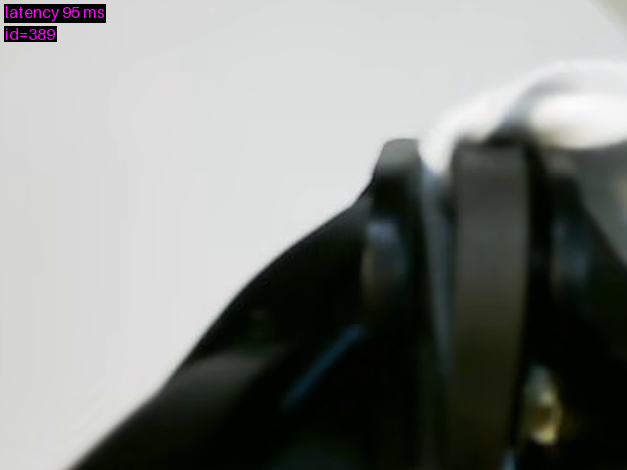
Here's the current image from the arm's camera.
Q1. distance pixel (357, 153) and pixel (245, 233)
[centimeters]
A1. 4.6

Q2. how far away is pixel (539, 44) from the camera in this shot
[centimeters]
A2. 30.1

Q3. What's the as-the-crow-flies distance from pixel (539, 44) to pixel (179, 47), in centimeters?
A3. 12.9

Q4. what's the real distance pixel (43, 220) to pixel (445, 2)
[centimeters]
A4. 15.8

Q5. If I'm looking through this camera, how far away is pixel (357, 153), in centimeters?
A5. 28.8

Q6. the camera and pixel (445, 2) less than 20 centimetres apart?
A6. No

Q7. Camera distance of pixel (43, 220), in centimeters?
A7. 28.8

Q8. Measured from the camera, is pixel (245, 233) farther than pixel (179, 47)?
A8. No

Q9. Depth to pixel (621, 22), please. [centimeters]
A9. 30.1

